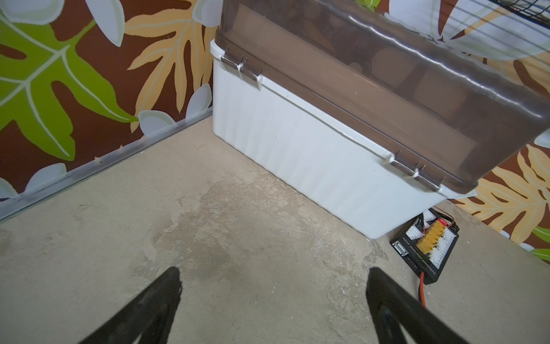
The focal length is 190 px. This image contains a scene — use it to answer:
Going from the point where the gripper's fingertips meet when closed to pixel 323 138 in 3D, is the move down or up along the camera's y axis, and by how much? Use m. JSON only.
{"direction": "up", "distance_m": 0.085}

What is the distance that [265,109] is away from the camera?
0.244 metres

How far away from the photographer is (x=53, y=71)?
0.195 m

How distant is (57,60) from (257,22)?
205mm

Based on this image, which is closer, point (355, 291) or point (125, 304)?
point (125, 304)

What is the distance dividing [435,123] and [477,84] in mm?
35

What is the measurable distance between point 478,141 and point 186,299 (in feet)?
0.976

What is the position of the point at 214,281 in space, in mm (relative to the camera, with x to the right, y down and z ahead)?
(-61, 109, 201)

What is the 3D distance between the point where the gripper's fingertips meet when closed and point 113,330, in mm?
60

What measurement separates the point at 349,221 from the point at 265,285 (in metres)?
0.151

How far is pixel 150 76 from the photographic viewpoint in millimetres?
286

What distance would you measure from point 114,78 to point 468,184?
1.371ft

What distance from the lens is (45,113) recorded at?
208mm

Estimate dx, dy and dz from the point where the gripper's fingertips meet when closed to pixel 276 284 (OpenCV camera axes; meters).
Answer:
(0.003, 0.070, 0.123)

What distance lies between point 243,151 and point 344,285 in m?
0.225

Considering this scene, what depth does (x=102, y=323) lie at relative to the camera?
15.8cm

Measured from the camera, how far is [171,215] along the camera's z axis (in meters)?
0.228

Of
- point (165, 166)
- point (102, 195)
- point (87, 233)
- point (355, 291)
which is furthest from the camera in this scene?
point (165, 166)

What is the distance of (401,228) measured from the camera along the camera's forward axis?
0.333m

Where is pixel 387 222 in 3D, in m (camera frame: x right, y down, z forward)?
(0.150, 0.065, 0.254)

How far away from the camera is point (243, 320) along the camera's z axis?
188 millimetres

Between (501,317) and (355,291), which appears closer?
(355,291)

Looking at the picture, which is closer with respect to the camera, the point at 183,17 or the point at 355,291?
the point at 355,291

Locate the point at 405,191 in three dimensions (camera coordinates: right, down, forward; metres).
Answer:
(0.148, 0.022, 0.215)

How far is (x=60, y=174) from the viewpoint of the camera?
0.253 meters

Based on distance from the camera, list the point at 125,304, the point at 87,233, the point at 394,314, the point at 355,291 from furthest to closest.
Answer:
the point at 355,291 → the point at 87,233 → the point at 125,304 → the point at 394,314

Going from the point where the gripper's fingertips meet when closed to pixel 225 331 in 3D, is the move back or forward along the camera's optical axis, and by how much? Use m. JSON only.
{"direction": "forward", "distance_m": 0.085}
